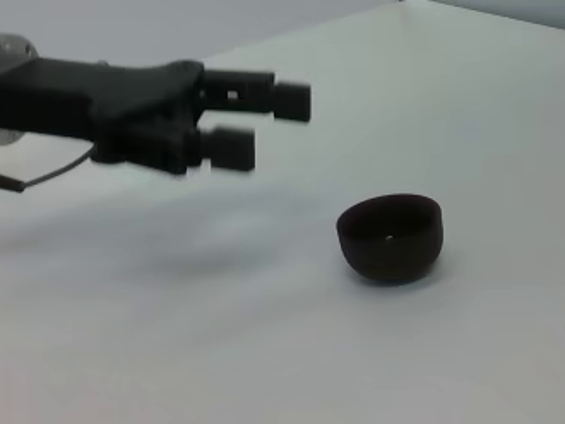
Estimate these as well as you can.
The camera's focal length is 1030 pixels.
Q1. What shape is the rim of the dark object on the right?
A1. round

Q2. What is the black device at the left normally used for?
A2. gripping and picking up objects

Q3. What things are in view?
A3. a black gripper, a dark bowl or cup, a white surface

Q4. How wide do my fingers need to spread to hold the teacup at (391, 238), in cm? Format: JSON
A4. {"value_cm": 4.8}

